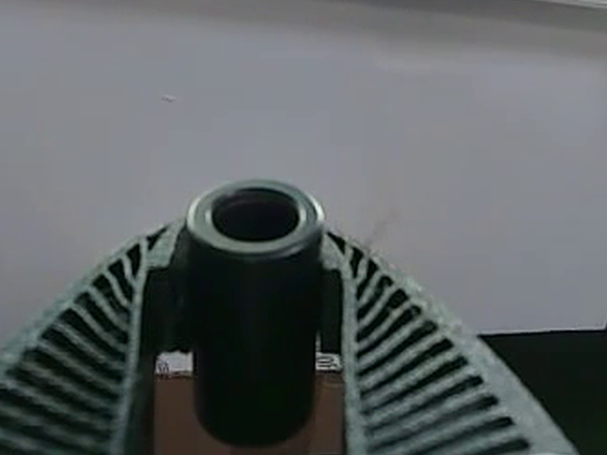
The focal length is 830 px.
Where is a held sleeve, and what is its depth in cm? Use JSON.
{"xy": [250, 321], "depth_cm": 12.5}
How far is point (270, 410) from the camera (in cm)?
13.3
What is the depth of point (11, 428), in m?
0.090
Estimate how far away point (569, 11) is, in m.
0.562
